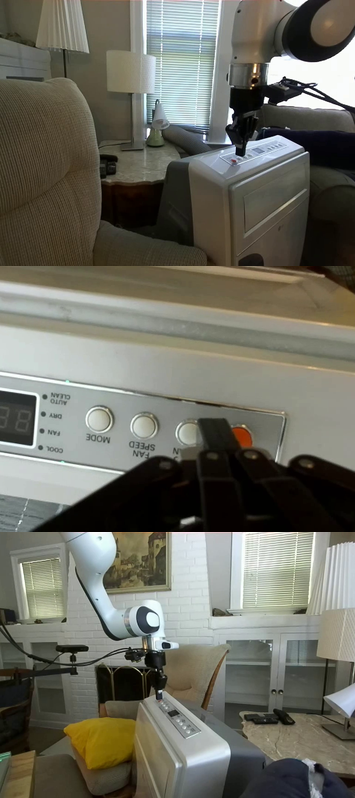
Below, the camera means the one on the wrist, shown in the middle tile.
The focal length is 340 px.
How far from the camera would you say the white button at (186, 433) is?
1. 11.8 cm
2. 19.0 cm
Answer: 2
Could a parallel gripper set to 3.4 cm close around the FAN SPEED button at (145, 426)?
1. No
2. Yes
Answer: 2
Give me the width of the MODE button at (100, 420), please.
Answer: 1.6 cm
